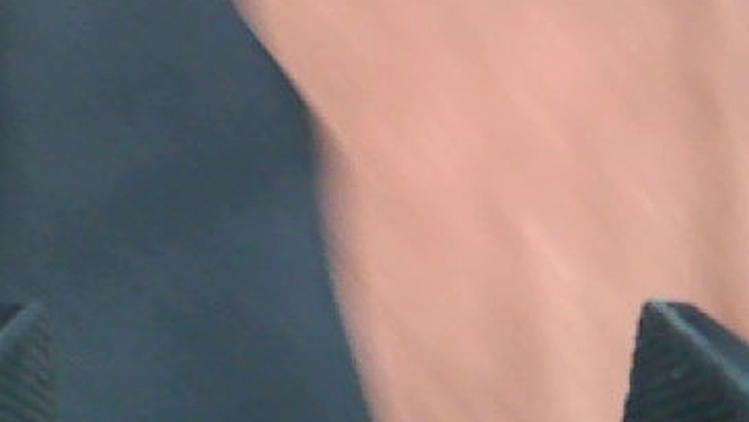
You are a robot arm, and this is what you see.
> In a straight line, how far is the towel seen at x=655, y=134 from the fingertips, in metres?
0.376 m
